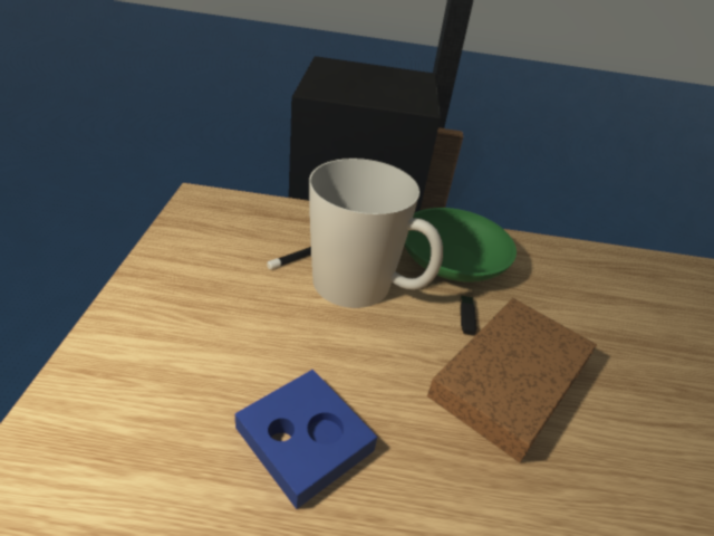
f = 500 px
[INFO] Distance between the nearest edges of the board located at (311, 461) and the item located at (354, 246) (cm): 9.1 cm
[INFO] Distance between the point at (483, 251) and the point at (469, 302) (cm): 8.7 cm
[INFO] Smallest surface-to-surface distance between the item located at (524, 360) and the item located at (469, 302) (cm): 0.7 cm
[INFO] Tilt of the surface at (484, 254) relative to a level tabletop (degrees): 31 deg
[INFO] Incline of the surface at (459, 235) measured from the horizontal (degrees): 34 deg
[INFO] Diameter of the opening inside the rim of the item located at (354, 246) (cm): 9.2 cm
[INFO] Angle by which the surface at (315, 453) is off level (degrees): 0 deg
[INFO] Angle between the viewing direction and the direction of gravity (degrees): 52 deg
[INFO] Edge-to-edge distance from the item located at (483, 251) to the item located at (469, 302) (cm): 1.3 cm
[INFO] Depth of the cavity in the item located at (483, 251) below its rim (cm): 2.7 cm
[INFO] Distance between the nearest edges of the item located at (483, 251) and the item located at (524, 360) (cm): 2.9 cm
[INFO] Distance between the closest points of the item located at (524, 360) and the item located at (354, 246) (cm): 5.9 cm
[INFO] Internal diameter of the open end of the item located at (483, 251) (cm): 11.3 cm
